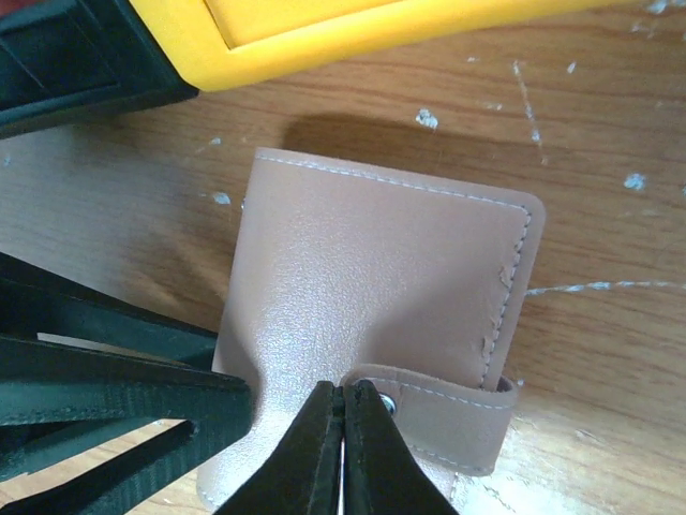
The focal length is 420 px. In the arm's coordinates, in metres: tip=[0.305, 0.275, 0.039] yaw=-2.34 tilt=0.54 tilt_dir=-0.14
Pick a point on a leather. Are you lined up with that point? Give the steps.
Leather: pixel (384, 276)
Going straight down, the gripper lands at: (381, 362)
Gap right in the image ≈ 0.006 m
Gap up in the image ≈ 0.027 m
Image right, in the arm's axes = (cos(yaw), sin(yaw)) = (cos(-2.34), sin(-2.34)) = (-0.696, -0.718)
Image up, in the arm's axes = (-sin(yaw), cos(yaw)) = (0.718, -0.696)
Move = gap right × image right + gap up × image up = 0.006 × (-0.696, -0.718) + 0.027 × (0.718, -0.696) = (0.015, -0.023) m
New position = tip + move = (0.305, 0.275) + (0.015, -0.023) = (0.320, 0.252) m
Distance to move = √(0.015² + (-0.023)²) = 0.027 m
Lined up (within 0.02 m)? 0.027 ≥ 0.02, so no
